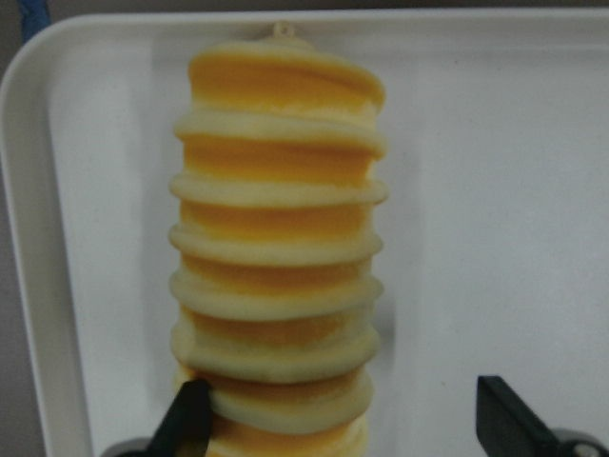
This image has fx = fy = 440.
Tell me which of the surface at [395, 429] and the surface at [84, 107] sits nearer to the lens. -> The surface at [84, 107]
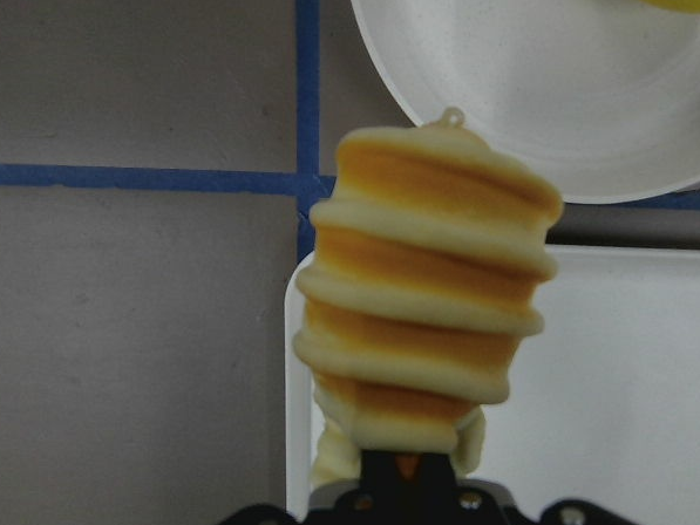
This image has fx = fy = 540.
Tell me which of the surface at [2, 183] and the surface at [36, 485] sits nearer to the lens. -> The surface at [2, 183]
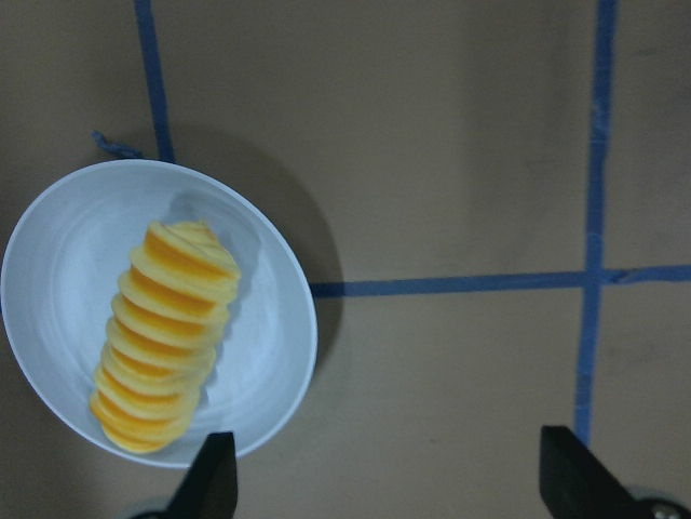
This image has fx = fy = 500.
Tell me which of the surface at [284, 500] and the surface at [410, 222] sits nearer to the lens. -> The surface at [410, 222]
